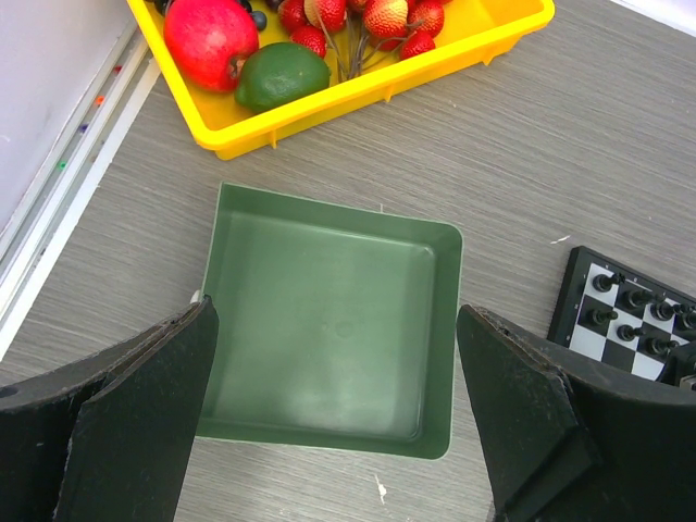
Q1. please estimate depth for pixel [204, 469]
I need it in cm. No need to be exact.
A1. 33 centimeters

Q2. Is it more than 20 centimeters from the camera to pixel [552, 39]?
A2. yep

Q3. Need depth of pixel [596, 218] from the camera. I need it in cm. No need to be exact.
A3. 44 centimeters

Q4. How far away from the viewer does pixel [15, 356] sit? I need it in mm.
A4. 329 millimeters

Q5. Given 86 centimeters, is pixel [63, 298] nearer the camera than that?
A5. yep

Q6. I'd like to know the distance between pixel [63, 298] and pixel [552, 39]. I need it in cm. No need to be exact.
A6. 56 centimeters

